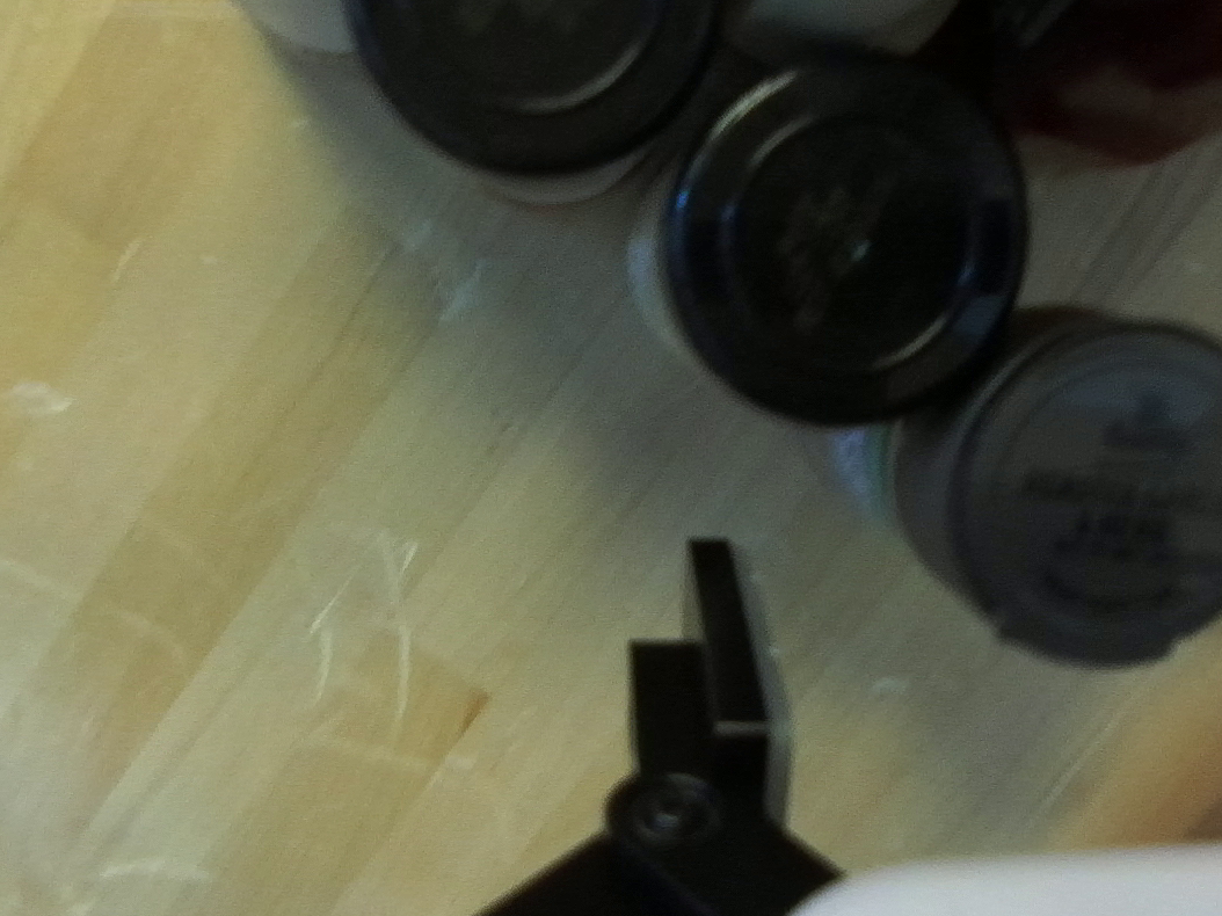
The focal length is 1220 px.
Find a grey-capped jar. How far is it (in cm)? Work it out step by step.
Pixel: (1113, 494)
Edge pixels: (995, 363), (1221, 612)
Apparent size = √((1221 - 995)² + (612 - 363)²) = 336 px
True size ≈ 4.3 cm
Distance = focal length · true size / apparent size = 1220 · 4.3 / 336 = 15.6 cm
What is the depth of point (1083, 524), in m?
0.150
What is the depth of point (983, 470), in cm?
14.7
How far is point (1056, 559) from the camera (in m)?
0.151
